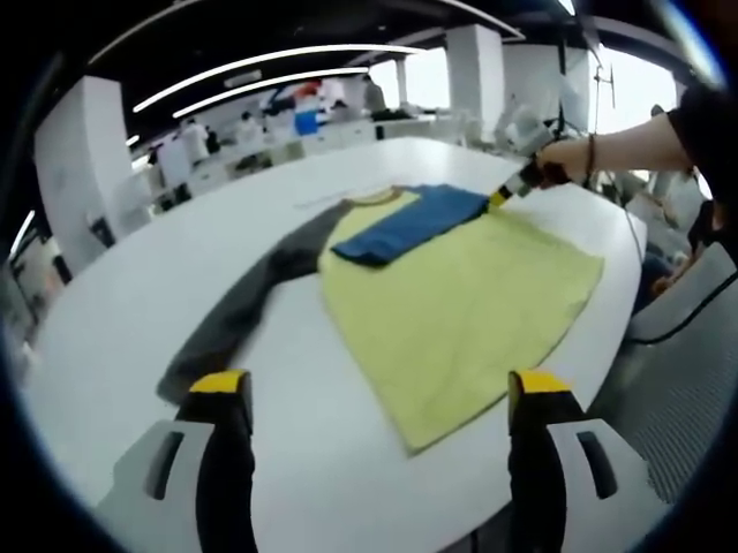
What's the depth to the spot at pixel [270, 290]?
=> approximately 29.3 centimeters
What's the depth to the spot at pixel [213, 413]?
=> approximately 6.5 centimeters
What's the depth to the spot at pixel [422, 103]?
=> approximately 462.0 centimeters
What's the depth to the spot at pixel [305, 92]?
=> approximately 483.9 centimeters
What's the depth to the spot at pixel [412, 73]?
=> approximately 436.0 centimeters
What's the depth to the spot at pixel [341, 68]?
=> approximately 470.3 centimeters
